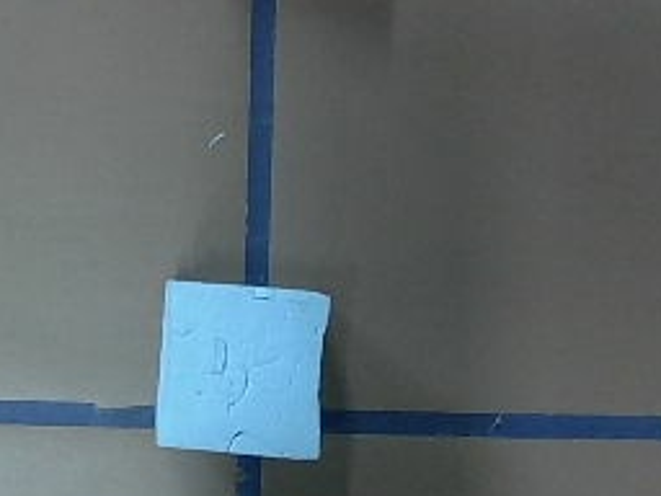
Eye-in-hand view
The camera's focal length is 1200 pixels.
**Give me the width of the blue block, please.**
0.057 m

**Report the depth value at the blue block.**
0.428 m

